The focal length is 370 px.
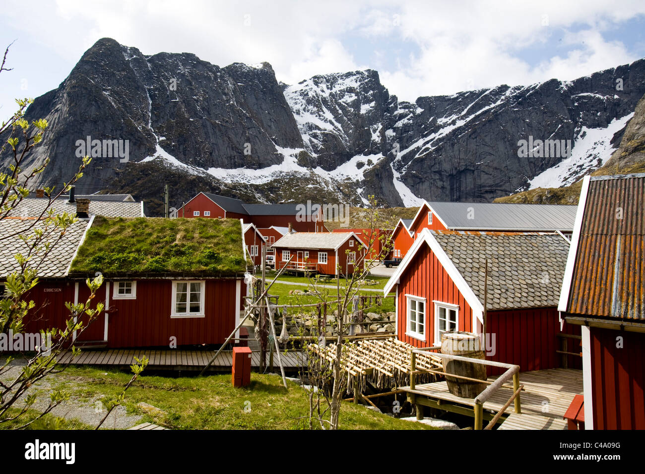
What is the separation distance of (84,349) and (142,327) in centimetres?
193

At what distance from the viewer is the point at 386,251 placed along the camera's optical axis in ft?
18.0

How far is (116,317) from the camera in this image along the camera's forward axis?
13.2 meters

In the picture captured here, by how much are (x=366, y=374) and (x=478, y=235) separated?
20.5 feet

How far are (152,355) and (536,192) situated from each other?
8511cm

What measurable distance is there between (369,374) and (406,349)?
2081 millimetres

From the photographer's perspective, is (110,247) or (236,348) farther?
(110,247)

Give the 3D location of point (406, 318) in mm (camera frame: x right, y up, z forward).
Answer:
(3153, -3060, 13867)

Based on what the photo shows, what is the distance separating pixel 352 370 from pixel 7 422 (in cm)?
792

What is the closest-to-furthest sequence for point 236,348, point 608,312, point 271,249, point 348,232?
1. point 608,312
2. point 236,348
3. point 348,232
4. point 271,249

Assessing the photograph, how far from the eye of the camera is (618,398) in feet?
20.4

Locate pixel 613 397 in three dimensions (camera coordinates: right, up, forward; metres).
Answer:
(4.92, -2.72, 6.24)

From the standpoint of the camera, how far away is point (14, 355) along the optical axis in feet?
39.4

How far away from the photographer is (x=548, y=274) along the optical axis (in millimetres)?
12055

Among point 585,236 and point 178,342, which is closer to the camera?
point 585,236

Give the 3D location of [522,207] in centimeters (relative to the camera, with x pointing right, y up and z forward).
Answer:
(2167, 320, 4003)

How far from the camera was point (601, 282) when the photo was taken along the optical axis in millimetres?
6609

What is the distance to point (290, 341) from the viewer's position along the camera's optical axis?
50.2 ft

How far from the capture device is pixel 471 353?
30.5ft

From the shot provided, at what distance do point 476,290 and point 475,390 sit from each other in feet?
9.38

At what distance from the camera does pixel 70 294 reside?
42.3ft

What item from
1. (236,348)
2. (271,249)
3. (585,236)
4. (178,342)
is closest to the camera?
(585,236)

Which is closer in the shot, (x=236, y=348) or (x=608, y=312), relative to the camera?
(x=608, y=312)
